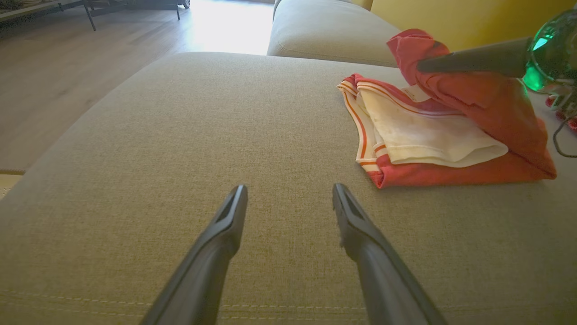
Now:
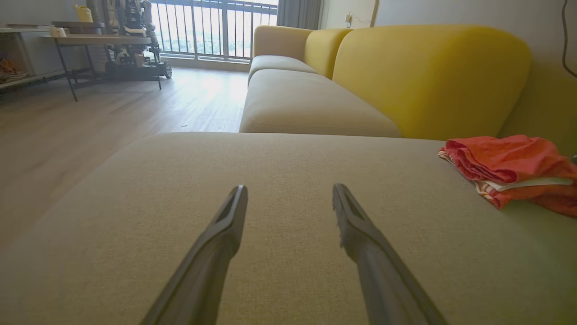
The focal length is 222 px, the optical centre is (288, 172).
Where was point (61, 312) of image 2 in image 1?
[102, 201]
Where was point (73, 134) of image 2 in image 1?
[95, 64]
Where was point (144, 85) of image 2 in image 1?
[162, 15]
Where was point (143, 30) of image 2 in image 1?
out of view
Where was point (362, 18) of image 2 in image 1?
out of view
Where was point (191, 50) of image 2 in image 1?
out of view
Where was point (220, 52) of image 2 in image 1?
out of view
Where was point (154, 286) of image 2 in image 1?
[192, 184]
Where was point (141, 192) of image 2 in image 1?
[171, 102]
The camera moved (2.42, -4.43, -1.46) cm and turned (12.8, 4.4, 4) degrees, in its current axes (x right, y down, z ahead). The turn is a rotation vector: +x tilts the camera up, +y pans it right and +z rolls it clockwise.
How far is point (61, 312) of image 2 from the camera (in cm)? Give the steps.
Match in image 1: (102, 201)
Lens distortion: too large to triangulate
Depth by eye ≈ 17.3 cm
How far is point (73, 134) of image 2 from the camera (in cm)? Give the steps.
Match in image 1: (95, 64)
Lens distortion: too large to triangulate
Depth by eye ≈ 125.2 cm
